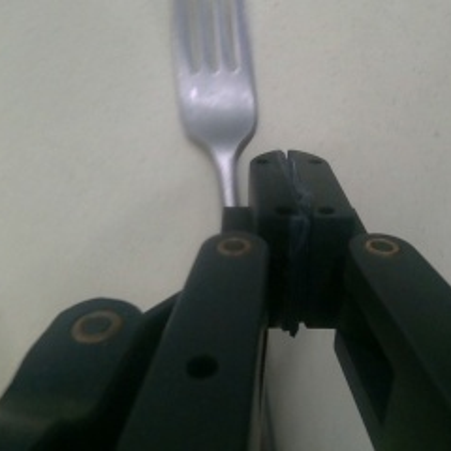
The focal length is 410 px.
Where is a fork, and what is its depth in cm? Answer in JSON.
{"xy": [217, 85], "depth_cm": 12.4}
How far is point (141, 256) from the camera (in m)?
0.119
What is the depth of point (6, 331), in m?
0.113
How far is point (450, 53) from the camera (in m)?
0.135
